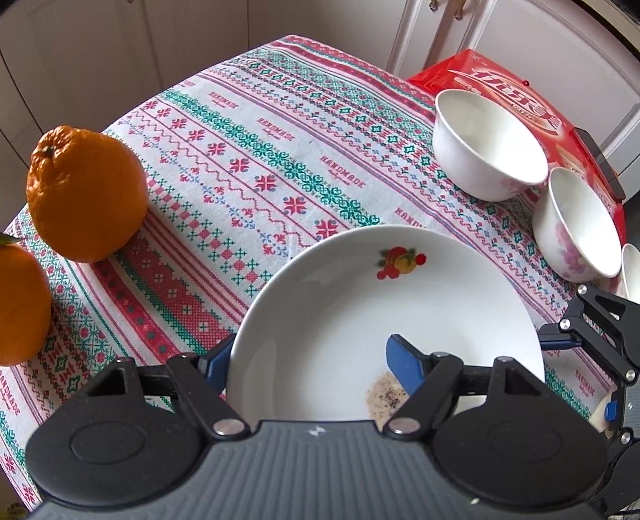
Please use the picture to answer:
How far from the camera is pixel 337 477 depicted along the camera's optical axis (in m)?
0.045

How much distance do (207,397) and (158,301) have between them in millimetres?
115

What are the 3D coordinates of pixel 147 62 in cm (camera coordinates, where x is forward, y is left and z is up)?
(59.1, 48.3, 58.6)

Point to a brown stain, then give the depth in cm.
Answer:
(386, 395), 15.5 cm

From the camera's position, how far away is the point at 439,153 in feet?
0.702

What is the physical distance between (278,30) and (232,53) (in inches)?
7.50

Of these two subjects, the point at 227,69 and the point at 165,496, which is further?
the point at 227,69

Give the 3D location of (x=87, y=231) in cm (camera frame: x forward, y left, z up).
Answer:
(13.1, 13.0, 2.1)

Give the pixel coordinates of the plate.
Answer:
(384, 316)

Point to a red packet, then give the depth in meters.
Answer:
(515, 92), 0.369 meters

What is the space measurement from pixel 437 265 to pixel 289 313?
94mm

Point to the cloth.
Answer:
(247,168)

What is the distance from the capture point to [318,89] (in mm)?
267

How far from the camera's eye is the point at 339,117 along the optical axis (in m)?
0.247

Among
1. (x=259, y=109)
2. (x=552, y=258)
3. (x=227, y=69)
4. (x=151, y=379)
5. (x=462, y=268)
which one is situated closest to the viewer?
(x=151, y=379)

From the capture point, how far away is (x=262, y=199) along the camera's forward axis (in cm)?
20.1

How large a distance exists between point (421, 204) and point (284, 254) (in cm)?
11.4

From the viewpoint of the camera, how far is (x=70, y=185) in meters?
0.108

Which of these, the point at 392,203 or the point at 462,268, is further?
the point at 392,203

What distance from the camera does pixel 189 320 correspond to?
0.162 metres

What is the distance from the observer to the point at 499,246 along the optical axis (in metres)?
0.212
